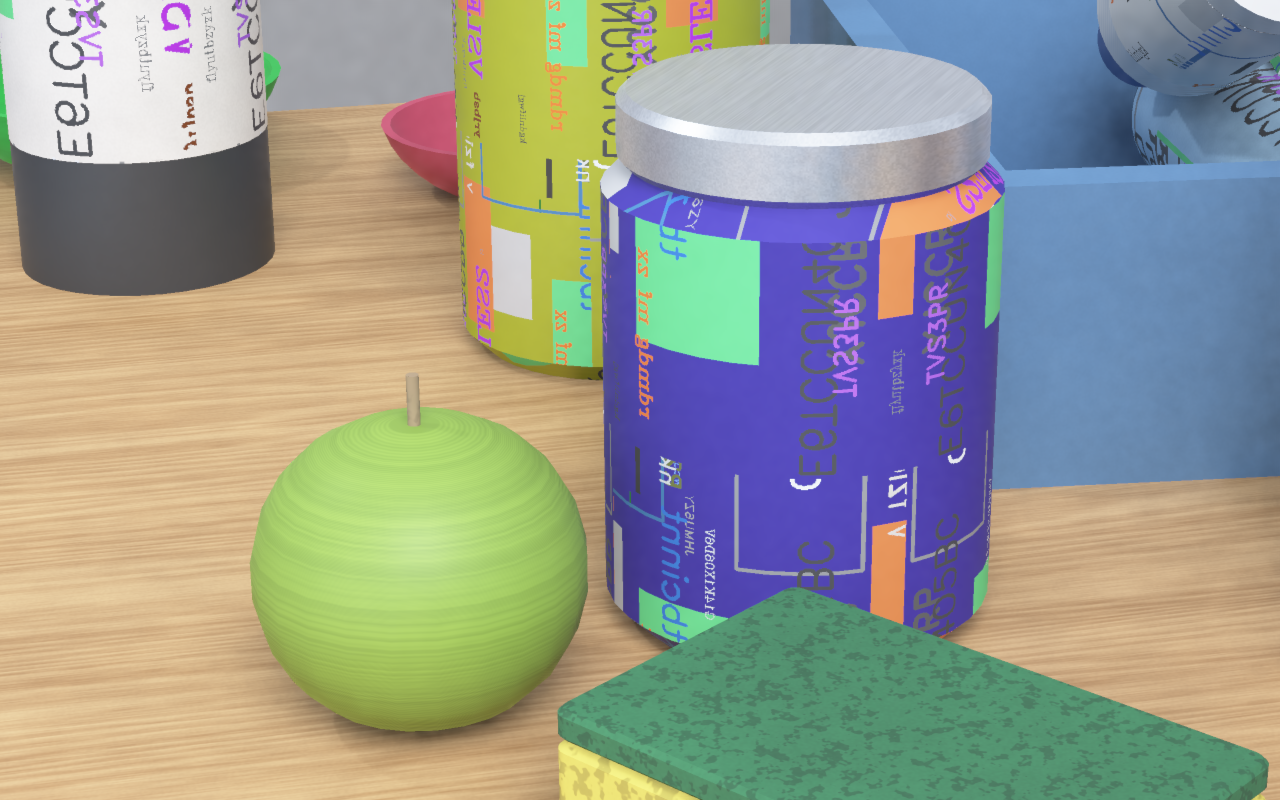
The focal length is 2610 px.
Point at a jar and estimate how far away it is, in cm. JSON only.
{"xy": [800, 335], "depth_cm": 49.9}
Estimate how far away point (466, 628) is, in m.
0.481
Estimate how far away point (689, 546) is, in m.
0.524
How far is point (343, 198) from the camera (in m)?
0.849
